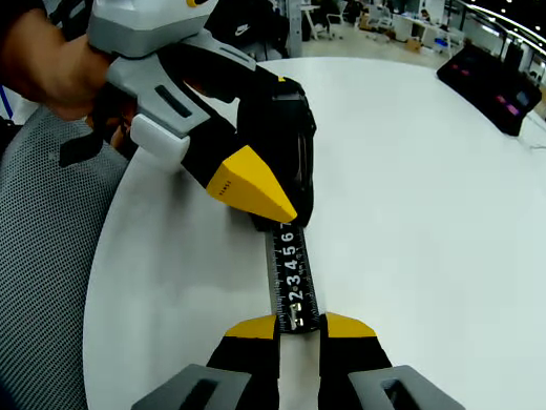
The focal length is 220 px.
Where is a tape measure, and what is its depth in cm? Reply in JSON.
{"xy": [296, 310], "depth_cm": 11.0}
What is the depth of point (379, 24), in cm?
296.4
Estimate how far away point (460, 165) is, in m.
0.197
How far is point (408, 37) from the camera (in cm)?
278.7
